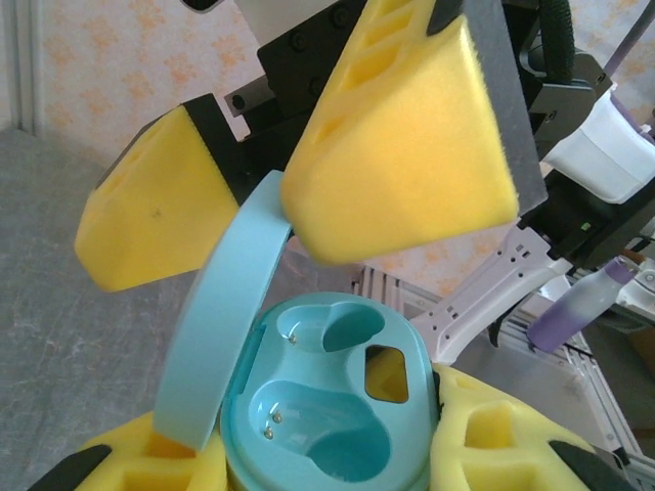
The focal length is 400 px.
**Question:** depth check: the light teal charging case at (338, 410) beyond the spot at pixel (70, 100)?
(a) No
(b) Yes
**Answer:** (a)

**Question:** Checking: how far is the light teal charging case at (338, 410) from the spot at pixel (289, 293)?
(a) 0.633 meters
(b) 0.221 meters
(c) 0.374 meters
(d) 0.131 meters
**Answer:** (a)

**Question:** Please report the distance between the lens and the spot at pixel (289, 293).
(a) 1.417 meters
(b) 0.703 meters
**Answer:** (b)

**Question:** Find the depth of the spot at pixel (237, 452).
(a) 0.041 meters
(b) 0.063 meters
**Answer:** (b)

**Question:** Tell me the distance between the camera and the spot at pixel (261, 342).
(a) 0.043 meters
(b) 0.081 meters
(c) 0.023 meters
(d) 0.012 meters
**Answer:** (b)

**Question:** how far between the spot at pixel (239, 293) and the spot at pixel (70, 100)
(a) 0.310 meters
(b) 0.878 meters
(c) 1.477 meters
(d) 0.521 meters
**Answer:** (b)

**Question:** Can you tell how far the spot at pixel (381, 86) is from the camera?
(a) 0.032 meters
(b) 0.061 meters
**Answer:** (b)

